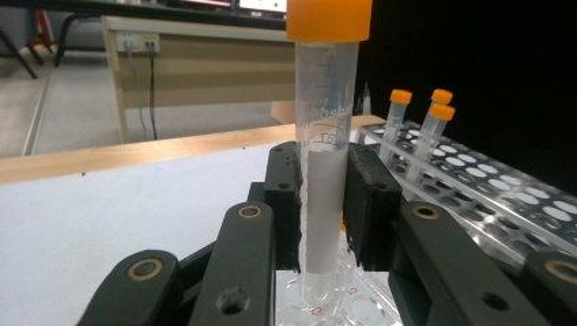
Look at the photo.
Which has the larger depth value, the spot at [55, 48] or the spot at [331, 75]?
the spot at [55, 48]
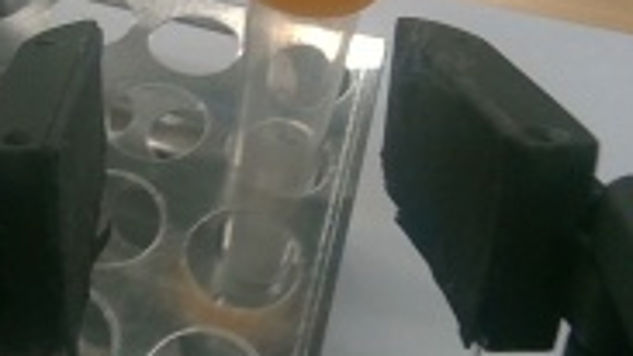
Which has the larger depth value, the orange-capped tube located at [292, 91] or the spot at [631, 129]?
the spot at [631, 129]
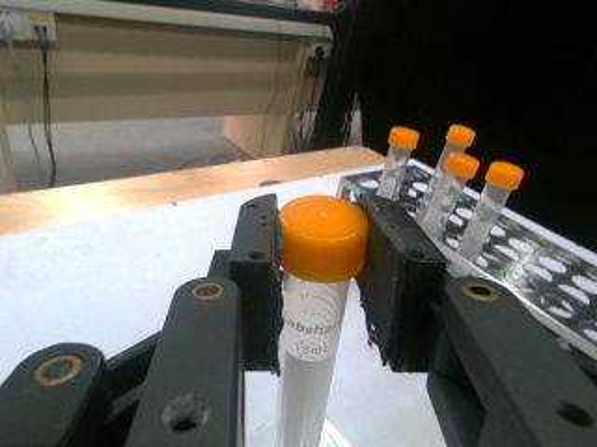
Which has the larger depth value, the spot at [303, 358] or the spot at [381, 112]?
the spot at [381, 112]
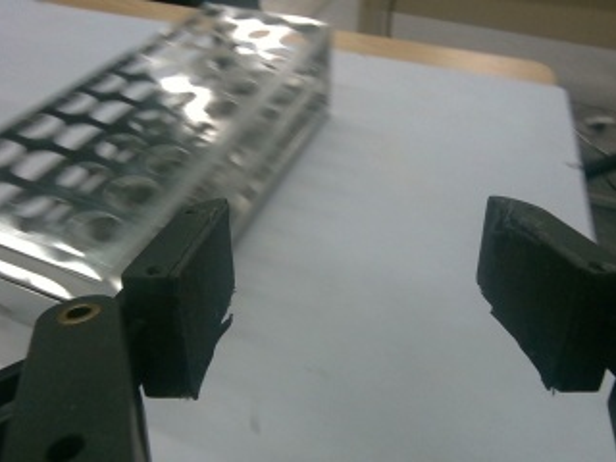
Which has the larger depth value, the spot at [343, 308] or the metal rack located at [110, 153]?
the spot at [343, 308]
